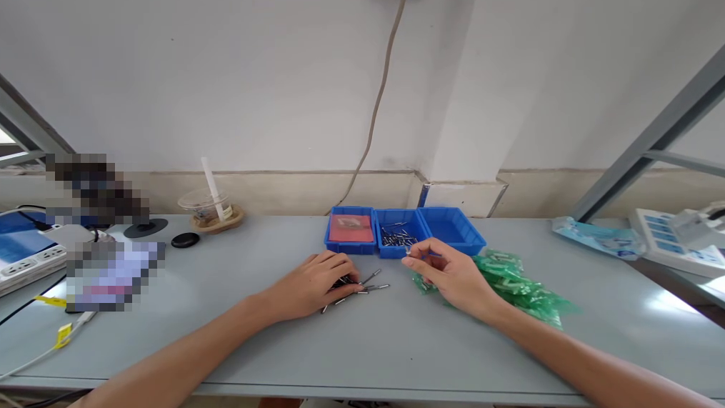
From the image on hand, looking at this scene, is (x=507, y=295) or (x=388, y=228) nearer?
(x=507, y=295)

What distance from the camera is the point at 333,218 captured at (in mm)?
489

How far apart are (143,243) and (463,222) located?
670 mm

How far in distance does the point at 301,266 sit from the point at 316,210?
0.34 m

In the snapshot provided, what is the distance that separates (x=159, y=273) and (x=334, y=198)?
44.3 cm

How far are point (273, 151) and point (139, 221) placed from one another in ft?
1.26

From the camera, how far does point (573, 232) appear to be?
0.51 metres

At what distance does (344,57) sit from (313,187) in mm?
379

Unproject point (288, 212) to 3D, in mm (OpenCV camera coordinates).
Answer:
(-231, 36, 687)

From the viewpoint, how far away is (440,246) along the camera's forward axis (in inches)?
13.28

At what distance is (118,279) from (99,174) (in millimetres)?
285

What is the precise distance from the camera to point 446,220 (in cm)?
55.2

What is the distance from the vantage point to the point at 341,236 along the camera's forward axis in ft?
1.40

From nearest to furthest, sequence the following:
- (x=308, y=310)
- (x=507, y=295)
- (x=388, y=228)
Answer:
(x=308, y=310) → (x=507, y=295) → (x=388, y=228)

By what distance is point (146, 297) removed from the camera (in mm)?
424

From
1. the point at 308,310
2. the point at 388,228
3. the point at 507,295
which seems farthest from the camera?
the point at 388,228

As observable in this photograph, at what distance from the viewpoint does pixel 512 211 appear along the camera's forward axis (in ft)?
2.23

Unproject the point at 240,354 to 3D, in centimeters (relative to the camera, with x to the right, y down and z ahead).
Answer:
(-16.4, 27.0, 30.2)

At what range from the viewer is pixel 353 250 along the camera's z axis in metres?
0.44

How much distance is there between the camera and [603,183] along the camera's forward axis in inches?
19.75

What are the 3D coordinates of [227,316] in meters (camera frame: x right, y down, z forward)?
(-0.172, 0.190, 0.283)

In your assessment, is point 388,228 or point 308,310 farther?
point 388,228
